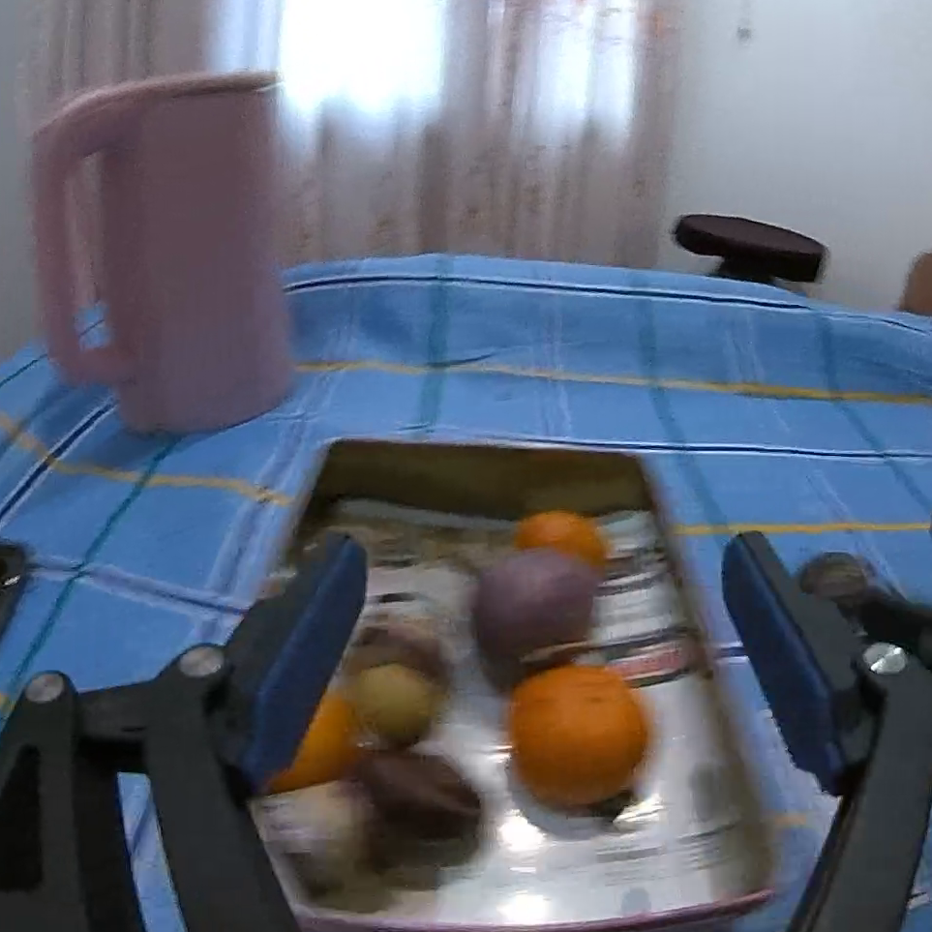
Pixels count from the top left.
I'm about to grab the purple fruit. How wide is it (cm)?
Around 4.6 centimetres
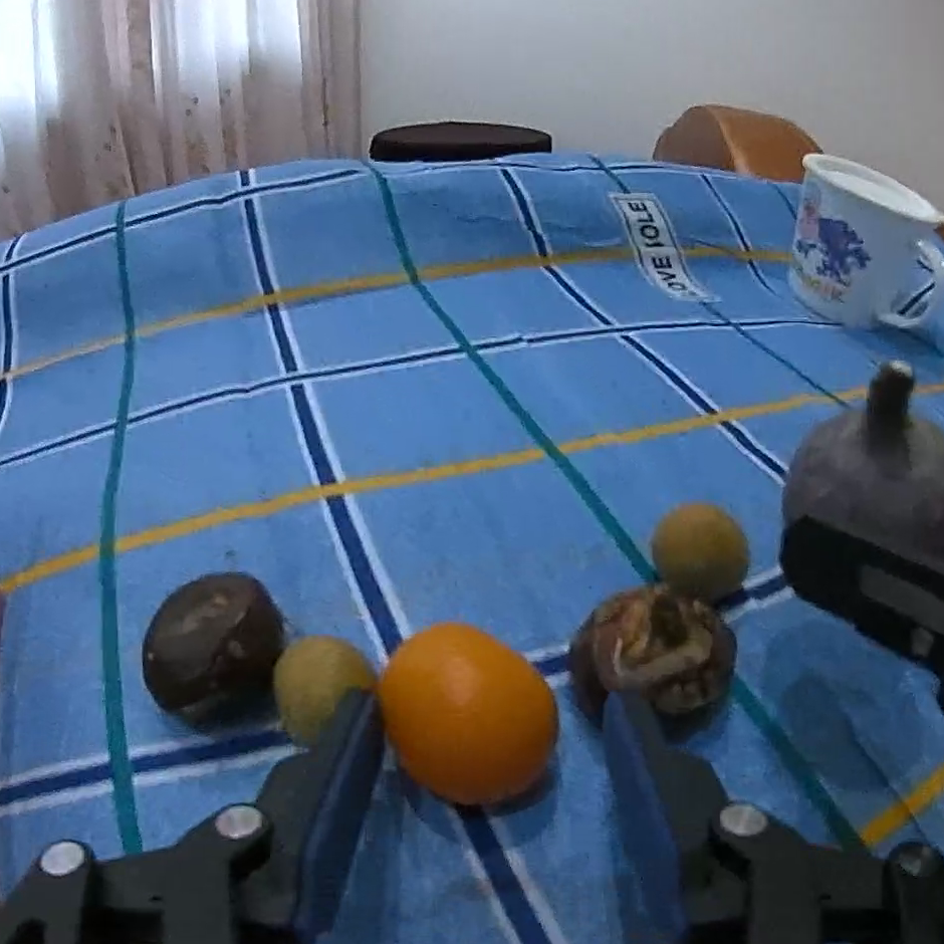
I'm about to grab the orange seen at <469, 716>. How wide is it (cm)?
Around 3.7 centimetres
